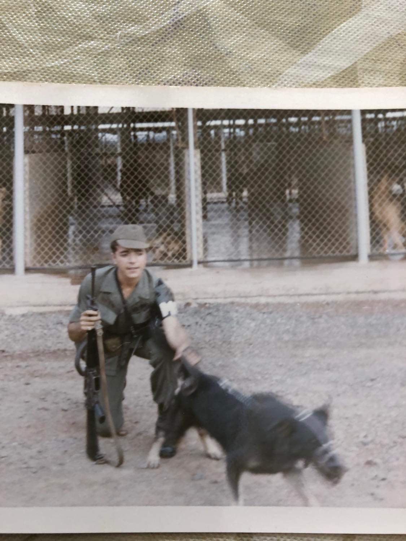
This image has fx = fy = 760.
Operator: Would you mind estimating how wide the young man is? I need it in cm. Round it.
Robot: 54 centimetres
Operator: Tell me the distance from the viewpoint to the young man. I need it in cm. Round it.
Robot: 374 centimetres
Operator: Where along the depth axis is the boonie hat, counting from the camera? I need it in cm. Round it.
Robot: 379 centimetres
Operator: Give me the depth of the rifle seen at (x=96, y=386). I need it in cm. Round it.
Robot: 376 centimetres
